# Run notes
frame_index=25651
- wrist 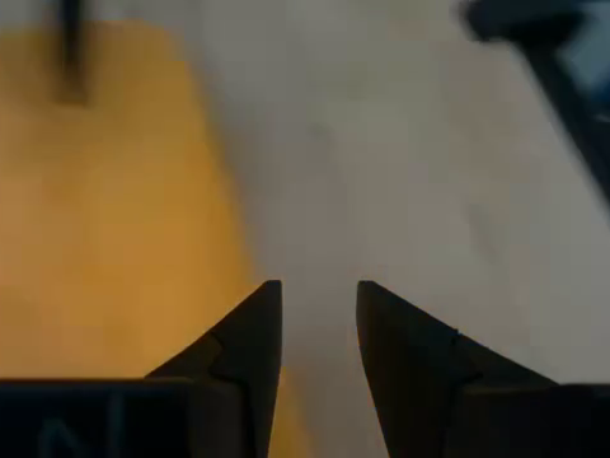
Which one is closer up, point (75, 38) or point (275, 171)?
Point (75, 38).

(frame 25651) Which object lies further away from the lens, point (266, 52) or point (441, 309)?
Point (266, 52).

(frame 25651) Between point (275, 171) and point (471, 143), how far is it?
Approximately 9.1cm.

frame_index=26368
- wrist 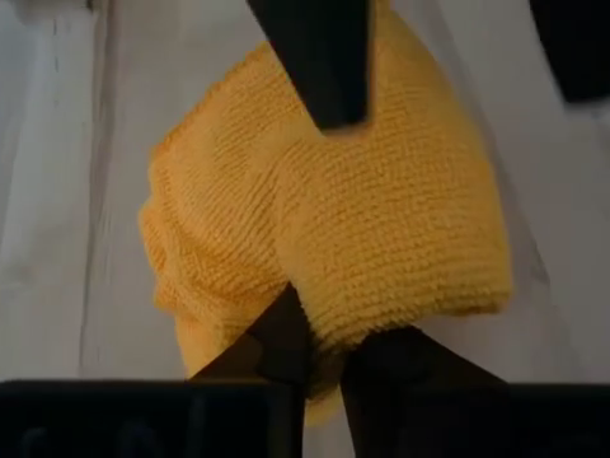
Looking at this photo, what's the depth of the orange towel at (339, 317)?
Approximately 8.1cm.

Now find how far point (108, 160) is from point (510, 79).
Approximately 19.4cm.

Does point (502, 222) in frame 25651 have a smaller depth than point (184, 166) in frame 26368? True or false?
False.

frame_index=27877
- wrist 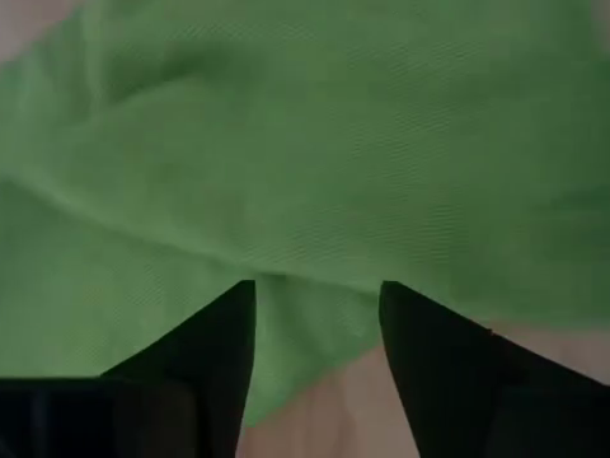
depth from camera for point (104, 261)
Approximately 19.7cm.

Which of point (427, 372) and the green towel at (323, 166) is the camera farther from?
The green towel at (323, 166).

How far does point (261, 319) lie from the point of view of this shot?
Approximately 18.3cm.

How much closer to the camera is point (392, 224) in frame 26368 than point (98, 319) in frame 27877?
11.0cm.

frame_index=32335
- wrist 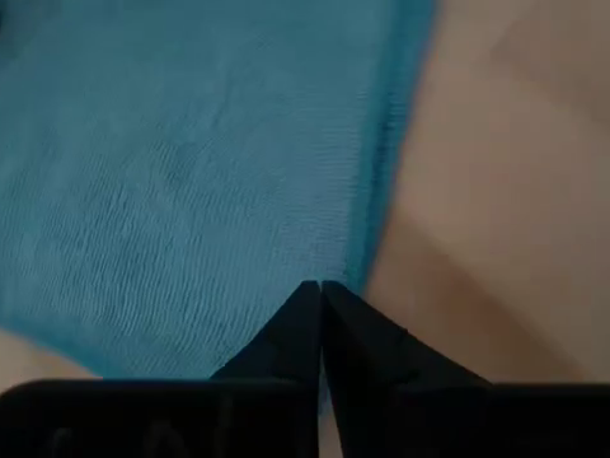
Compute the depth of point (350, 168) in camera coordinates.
Approximately 12.0cm.

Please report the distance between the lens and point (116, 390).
Approximately 3.4cm.

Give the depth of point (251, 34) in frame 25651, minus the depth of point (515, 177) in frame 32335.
11.2cm.

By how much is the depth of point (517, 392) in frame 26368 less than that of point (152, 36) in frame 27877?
16.2cm.

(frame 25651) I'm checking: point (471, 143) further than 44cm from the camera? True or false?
False.

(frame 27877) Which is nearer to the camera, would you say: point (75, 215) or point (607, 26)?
Point (607, 26).

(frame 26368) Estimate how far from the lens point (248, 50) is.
Approximately 21.5cm.

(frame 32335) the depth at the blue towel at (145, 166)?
Approximately 14.9cm.

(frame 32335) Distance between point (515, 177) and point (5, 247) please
Approximately 19.2cm.

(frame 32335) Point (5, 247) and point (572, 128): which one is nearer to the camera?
Point (572, 128).

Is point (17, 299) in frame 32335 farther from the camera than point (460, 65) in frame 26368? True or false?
False.

